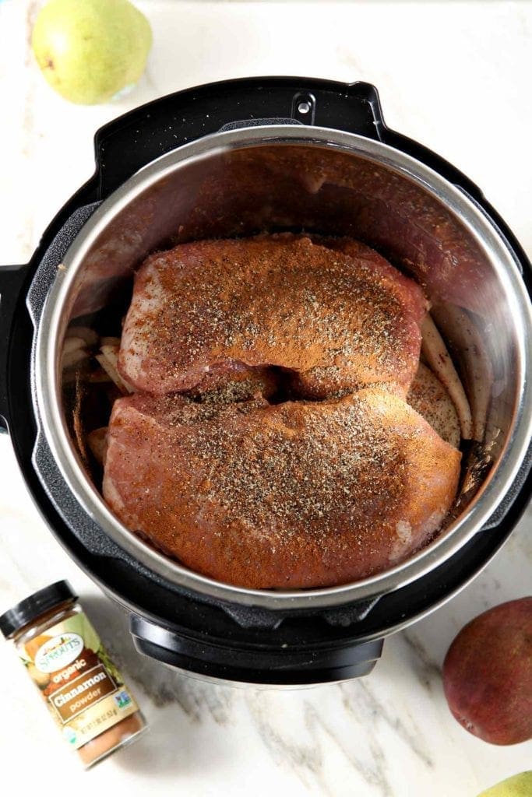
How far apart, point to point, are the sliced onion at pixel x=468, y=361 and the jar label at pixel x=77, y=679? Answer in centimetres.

27.6

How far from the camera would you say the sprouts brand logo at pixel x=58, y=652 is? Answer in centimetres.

67.5

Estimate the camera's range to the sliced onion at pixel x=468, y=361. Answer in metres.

0.652

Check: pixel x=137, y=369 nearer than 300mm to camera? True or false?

False.

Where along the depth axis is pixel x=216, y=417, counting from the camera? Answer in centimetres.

61.4

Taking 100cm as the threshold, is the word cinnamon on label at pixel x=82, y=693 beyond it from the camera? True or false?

False.

